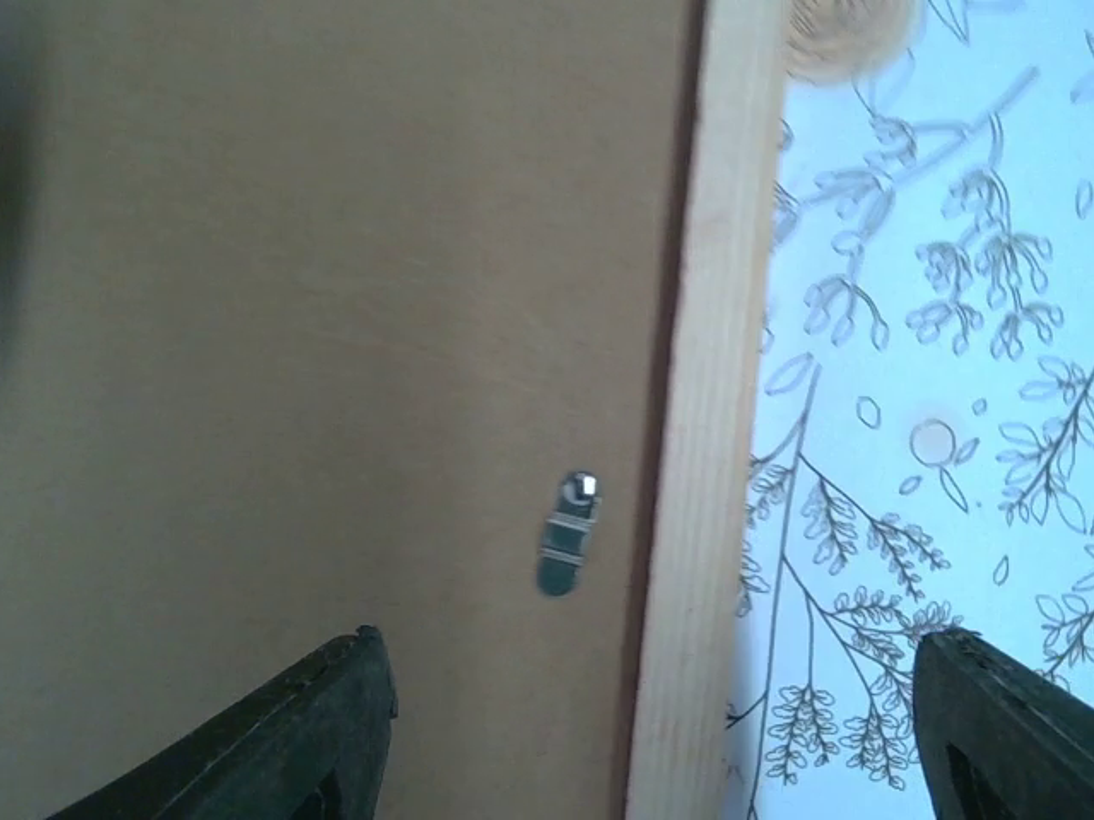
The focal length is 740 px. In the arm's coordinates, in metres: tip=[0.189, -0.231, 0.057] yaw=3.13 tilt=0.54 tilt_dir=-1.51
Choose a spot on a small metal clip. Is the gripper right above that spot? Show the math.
Small metal clip: at (580, 496)
Where the gripper would land: (658, 630)
Offset right in the picture: about -0.015 m
Offset up in the picture: about 0.023 m
Picture right, in the arm's axes = (cos(yaw), sin(yaw)) = (cos(3.13), sin(3.13)) = (-1.000, 0.012)
Picture up, in the arm's axes = (-sin(yaw), cos(yaw)) = (-0.012, -1.000)
Move = offset right * picture right + offset up * picture up = -0.015 * (-1.000, 0.012) + 0.023 * (-0.012, -1.000) = (0.015, -0.023) m
Target = tip + move = (0.189, -0.231) + (0.015, -0.023) = (0.204, -0.254) m
Length of the move = sqrt(0.015^2 + (-0.023)^2) = 0.027 m
Lined up (within 0.02 m)? 0.027 >= 0.02, so no
